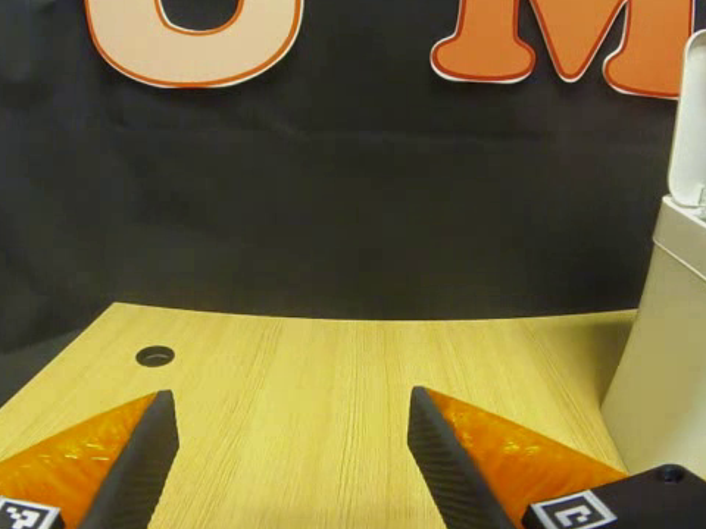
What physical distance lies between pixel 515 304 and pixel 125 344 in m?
0.567

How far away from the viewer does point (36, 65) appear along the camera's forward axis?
43.2 centimetres

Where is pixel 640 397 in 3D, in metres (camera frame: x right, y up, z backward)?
(0.298, -0.165, -0.404)

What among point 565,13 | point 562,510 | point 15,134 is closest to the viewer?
point 562,510

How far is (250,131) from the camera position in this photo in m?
0.500

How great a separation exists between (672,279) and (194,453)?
50.8cm

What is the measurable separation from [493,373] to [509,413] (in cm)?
7.8

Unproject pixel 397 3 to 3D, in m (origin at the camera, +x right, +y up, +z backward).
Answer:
(0.054, 0.293, -0.404)

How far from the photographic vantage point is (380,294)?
64.9cm

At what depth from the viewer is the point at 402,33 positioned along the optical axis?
425 mm

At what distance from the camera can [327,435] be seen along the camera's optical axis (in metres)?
0.491

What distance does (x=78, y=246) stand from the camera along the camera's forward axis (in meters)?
0.600

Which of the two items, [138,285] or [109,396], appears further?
[138,285]

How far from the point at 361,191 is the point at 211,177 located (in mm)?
183

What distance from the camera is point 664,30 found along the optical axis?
0.399 m

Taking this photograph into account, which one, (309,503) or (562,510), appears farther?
(309,503)

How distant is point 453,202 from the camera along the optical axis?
55.4cm

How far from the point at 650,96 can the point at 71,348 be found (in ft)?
2.840

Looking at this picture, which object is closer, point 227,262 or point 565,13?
point 565,13

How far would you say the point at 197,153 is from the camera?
51.9 cm

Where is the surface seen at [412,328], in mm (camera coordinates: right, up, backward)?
(88, -107, -682)

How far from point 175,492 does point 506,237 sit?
0.508m

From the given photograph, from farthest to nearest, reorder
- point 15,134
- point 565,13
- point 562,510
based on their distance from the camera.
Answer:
point 15,134 > point 565,13 > point 562,510
